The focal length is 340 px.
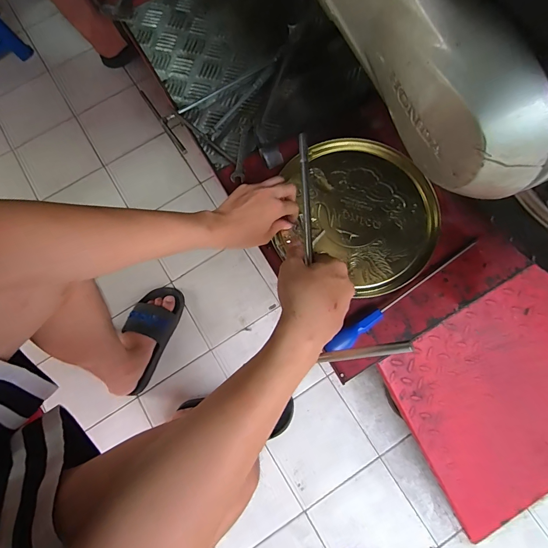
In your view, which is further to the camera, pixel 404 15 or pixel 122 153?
pixel 122 153

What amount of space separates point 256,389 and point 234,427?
0.103ft

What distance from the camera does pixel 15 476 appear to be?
0.358 metres

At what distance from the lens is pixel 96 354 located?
584 mm

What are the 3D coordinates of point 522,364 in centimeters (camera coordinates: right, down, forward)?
(50.0, 18.3, 69.4)

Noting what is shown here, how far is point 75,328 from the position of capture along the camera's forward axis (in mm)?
504

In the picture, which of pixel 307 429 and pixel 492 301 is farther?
pixel 307 429

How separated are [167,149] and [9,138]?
0.483 meters

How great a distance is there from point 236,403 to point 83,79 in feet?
3.905

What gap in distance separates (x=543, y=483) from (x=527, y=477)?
0.172 feet

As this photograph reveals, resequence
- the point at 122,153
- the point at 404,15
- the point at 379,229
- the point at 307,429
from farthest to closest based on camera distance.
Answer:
the point at 122,153 > the point at 307,429 > the point at 379,229 > the point at 404,15

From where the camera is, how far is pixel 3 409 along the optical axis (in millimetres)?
405

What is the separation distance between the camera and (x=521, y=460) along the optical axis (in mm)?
688

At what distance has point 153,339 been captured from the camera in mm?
784

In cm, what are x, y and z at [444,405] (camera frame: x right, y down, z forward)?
(33.3, 25.7, 67.2)

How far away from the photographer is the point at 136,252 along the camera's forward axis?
1.220ft

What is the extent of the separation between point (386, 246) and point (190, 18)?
1.891 ft

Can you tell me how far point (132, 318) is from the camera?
0.798 metres

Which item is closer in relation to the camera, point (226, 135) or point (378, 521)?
point (226, 135)

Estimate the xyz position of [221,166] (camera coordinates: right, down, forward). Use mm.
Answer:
(-90, -183, 585)

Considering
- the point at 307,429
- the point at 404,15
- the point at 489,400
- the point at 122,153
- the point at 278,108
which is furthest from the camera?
the point at 122,153

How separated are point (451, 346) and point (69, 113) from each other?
1.189 metres

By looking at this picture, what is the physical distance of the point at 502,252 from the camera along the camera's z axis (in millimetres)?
529
